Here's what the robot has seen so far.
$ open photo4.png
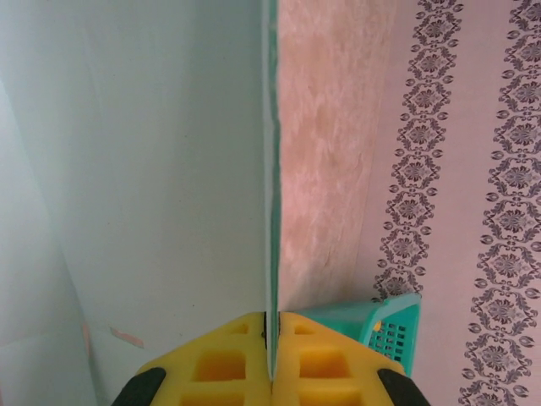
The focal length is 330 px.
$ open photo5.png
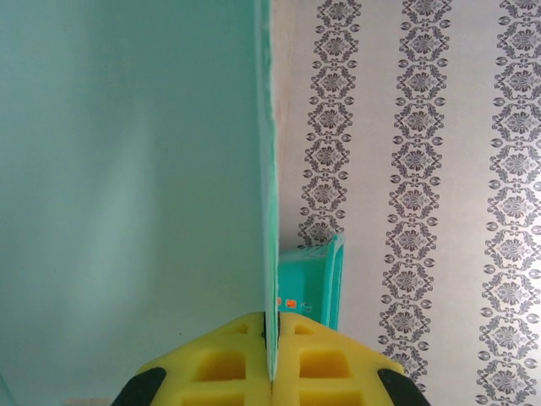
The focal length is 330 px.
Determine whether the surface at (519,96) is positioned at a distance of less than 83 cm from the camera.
yep
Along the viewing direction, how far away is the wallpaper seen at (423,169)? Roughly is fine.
49 cm
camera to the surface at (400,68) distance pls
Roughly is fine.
51 cm
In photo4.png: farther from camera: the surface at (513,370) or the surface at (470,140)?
the surface at (470,140)
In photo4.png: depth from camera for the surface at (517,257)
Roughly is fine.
43 cm
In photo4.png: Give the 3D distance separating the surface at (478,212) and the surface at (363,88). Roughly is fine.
24 cm
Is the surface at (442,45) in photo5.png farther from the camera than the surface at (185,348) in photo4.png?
yep
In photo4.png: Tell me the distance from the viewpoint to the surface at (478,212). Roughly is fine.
46 cm
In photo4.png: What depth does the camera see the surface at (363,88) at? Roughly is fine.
48 cm
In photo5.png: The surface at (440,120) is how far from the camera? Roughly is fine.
49 cm
